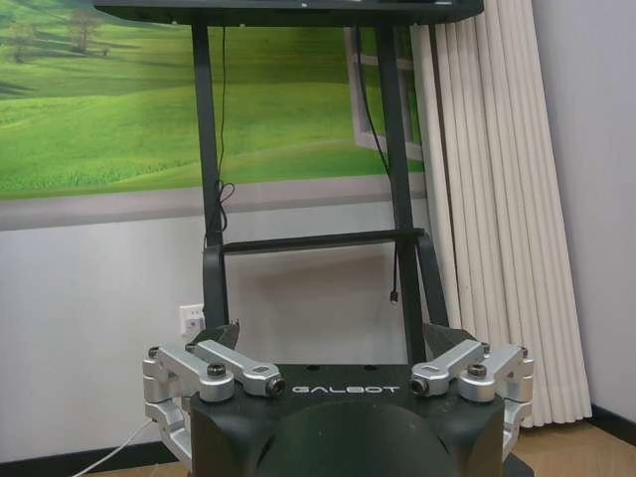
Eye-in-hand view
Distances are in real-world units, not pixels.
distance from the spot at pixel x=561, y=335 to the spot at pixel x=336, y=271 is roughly 645 mm
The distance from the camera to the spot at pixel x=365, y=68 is 1190 mm.
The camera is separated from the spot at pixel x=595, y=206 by 1012 mm.
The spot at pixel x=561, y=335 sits 1057 mm from the camera.
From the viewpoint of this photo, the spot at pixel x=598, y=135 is 985 mm away.
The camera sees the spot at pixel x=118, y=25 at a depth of 1116 mm.
